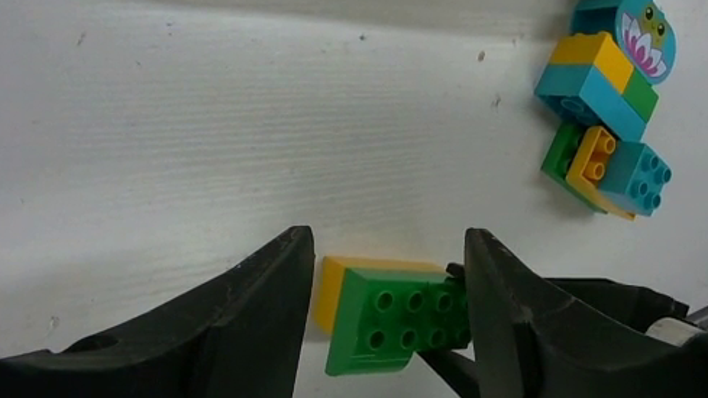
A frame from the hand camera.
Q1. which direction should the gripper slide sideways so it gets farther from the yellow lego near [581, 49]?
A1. left

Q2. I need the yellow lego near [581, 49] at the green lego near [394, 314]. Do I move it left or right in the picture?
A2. left

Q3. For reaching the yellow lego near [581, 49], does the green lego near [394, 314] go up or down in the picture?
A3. up

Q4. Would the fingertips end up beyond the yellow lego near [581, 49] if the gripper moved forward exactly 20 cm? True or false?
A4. true

